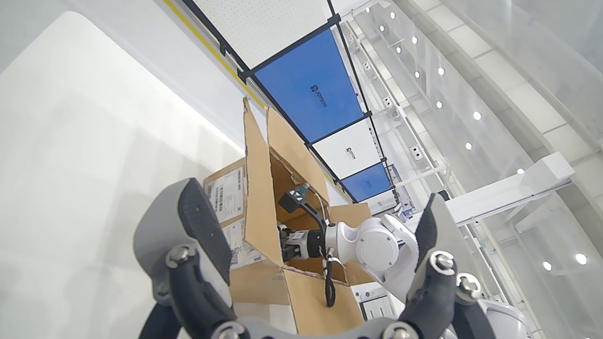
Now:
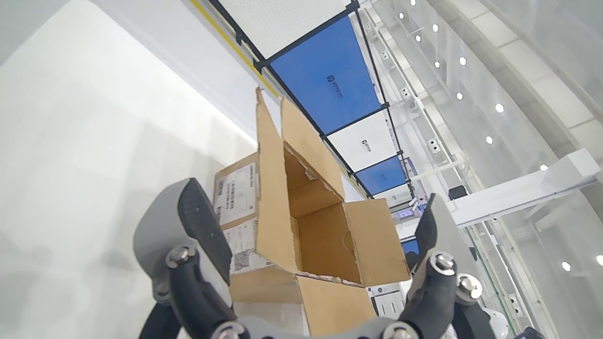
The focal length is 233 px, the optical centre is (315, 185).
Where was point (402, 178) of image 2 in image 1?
[386, 185]
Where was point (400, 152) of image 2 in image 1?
[384, 159]
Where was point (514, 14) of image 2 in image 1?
[488, 26]
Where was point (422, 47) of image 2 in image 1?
[402, 58]
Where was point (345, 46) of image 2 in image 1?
[328, 57]
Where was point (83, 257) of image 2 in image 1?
[79, 256]
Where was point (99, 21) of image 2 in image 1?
[91, 33]
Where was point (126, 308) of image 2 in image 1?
[120, 306]
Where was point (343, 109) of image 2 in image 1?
[328, 118]
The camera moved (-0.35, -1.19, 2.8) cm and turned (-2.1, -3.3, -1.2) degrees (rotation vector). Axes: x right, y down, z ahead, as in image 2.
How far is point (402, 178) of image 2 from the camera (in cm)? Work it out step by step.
In image 1: (386, 185)
Lens distortion: small
Without the rotation = (386, 185) rotated by (2.1, 3.3, 1.2) degrees = (401, 178)
Shift in x = 401 - 402 = -1 px, too small to triangulate
Depth by eye ≈ 467.7 cm
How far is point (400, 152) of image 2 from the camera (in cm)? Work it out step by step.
In image 1: (384, 159)
Lens distortion: small
Without the rotation = (384, 159) rotated by (2.1, 3.3, 1.2) degrees = (400, 151)
Shift in y = 151 - 152 = -1 px, too small to triangulate
Depth by eye ≈ 400.4 cm
